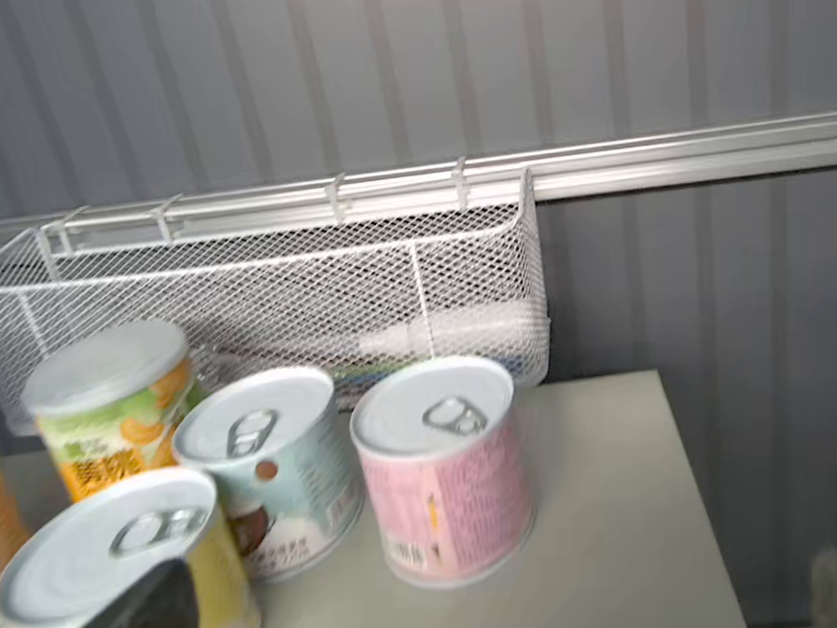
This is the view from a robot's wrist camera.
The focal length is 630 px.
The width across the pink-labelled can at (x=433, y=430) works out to seven centimetres.
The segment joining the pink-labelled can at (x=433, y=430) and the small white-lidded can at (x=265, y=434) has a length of eight centimetres.
